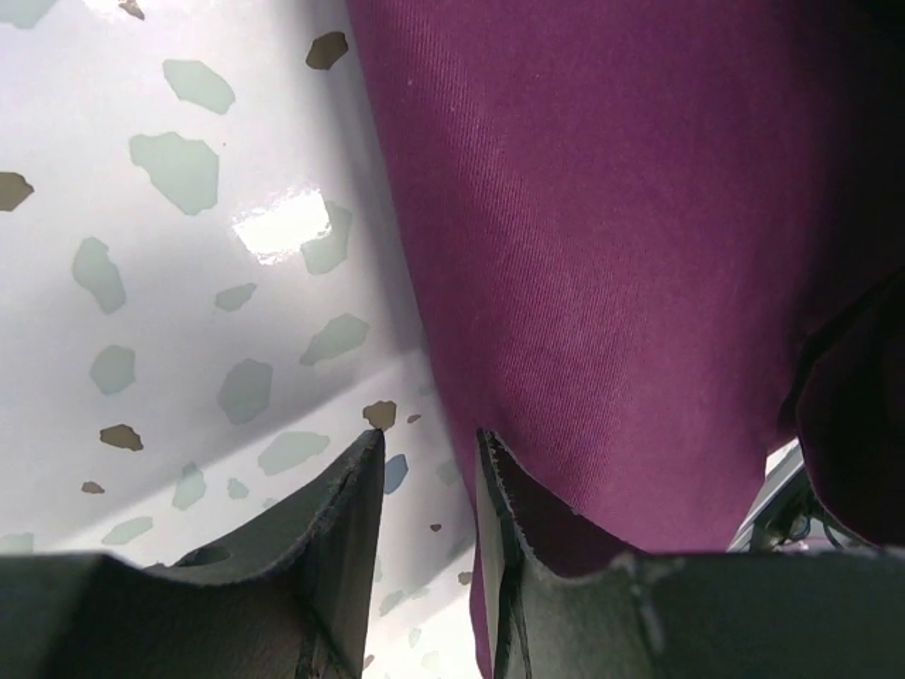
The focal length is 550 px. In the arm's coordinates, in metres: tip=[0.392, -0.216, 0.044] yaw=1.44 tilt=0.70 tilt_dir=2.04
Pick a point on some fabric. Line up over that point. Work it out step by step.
Fabric: pixel (648, 191)
Going straight down, the gripper lands at: (377, 386)
Offset right in the image ≈ 0.062 m
Offset up in the image ≈ 0.060 m
Image right, in the arm's axes = (cos(yaw), sin(yaw)) = (cos(1.44), sin(1.44)) = (0.130, 0.991)
Image up, in the arm's axes = (-sin(yaw), cos(yaw)) = (-0.991, 0.130)
Move = offset right × image right + offset up × image up = 0.062 × (0.130, 0.991) + 0.060 × (-0.991, 0.130) = (-0.051, 0.069) m
Target = tip + move = (0.392, -0.216) + (-0.051, 0.069) = (0.341, -0.147) m
Distance to move = √((-0.051)² + 0.069²) = 0.086 m
Lined up to begin with (within 0.02 m)? 0.086 ≥ 0.02, so no
